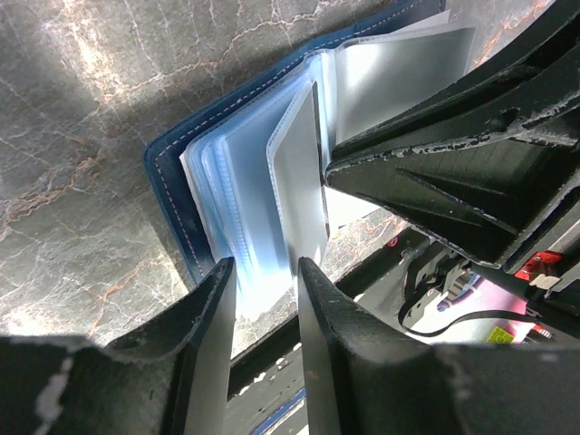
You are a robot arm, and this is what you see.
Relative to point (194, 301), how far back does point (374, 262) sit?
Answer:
192 millimetres
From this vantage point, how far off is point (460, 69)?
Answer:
204 millimetres
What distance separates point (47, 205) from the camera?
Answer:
116 millimetres
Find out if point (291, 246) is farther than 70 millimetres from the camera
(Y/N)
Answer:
Y
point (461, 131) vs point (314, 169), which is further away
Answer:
Point (314, 169)
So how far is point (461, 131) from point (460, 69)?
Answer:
88 millimetres
